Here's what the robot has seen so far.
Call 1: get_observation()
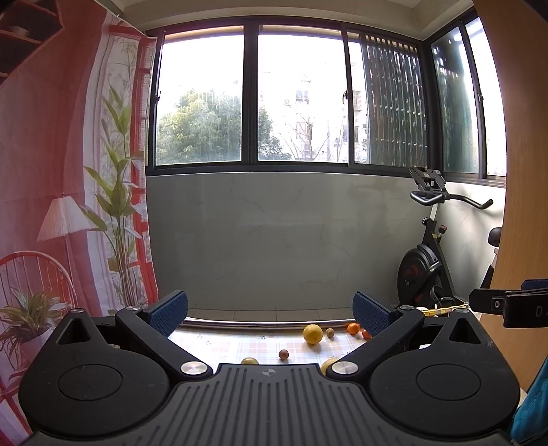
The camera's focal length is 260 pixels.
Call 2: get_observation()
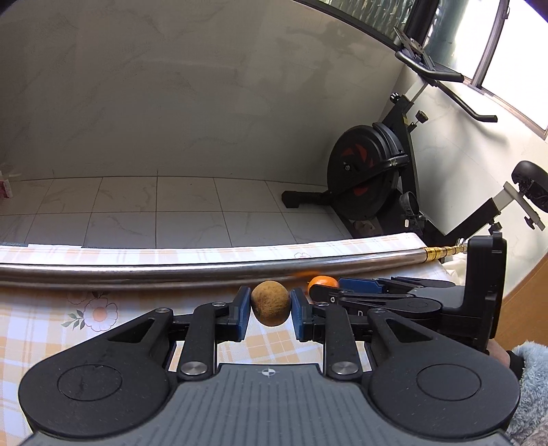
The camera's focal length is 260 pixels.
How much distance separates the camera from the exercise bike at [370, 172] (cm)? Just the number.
104.4
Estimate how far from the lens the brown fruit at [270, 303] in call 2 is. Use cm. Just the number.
12.3
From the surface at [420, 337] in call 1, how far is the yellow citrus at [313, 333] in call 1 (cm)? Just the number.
63.8
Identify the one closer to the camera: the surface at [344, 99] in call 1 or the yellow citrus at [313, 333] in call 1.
yellow citrus at [313, 333] in call 1
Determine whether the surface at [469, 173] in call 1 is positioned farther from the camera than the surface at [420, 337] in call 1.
Yes.
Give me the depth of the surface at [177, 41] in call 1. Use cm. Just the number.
157.7
